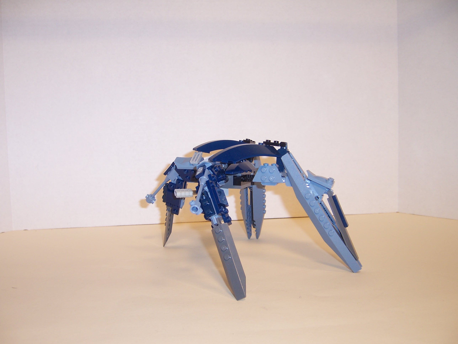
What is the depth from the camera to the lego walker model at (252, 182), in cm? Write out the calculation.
Edges: (163, 243), (338, 202)
Actual size across the view ≈ 18.4 cm
Size in the image = sqrt((338 - 163)^2 + (243 - 202)^2) = 180 px
Focal length ≈ 480 px
Depth = focal length * actual size / size in the image = 480 * 18.4 / 180 = 49.1 cm
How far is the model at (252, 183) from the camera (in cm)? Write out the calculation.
Edges: (163, 246), (339, 202)
Actual size across the view ≈ 18.6 cm
Size in the image = sqrt((339 - 163)^2 + (246 - 202)^2) = 181 px
Depth = focal length * actual size / size in the image = 480 * 18.6 / 181 = 49.3 cm
